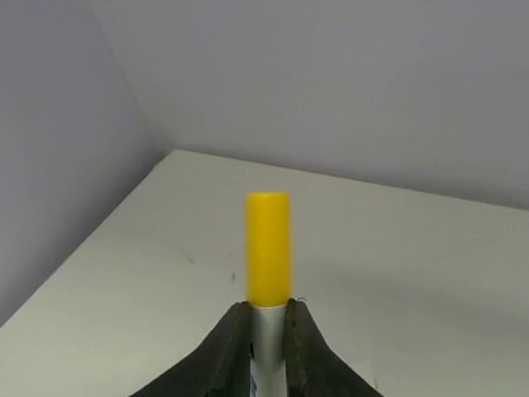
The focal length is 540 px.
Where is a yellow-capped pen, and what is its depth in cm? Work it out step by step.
Location: (268, 229)
Edge pixels: (267, 193), (269, 306)
Size in the image = √((269 − 267)² + (306 − 193)²) = 113 px
Physical size ≈ 3.0 cm
Depth = focal length × physical size ÷ size in the image = 540 × 3.0 ÷ 113 = 14.3 cm
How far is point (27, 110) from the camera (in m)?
0.486
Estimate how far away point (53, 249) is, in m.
0.533
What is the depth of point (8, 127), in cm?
47.3
